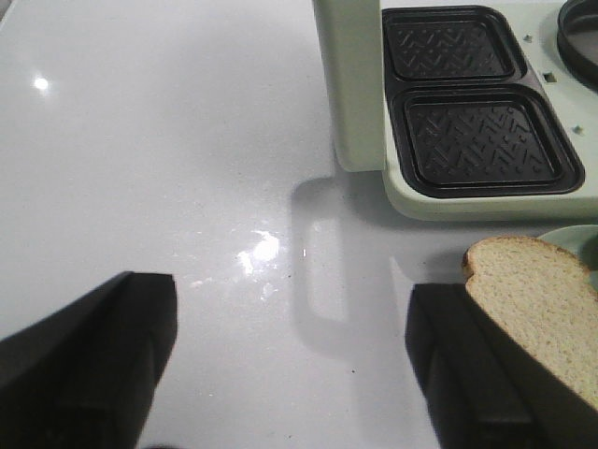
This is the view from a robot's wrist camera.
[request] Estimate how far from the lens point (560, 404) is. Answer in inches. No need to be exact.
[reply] 3in
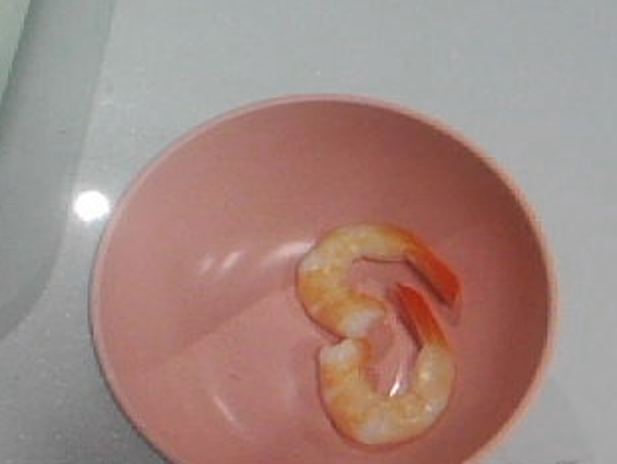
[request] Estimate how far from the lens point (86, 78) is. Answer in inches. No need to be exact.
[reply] 16in
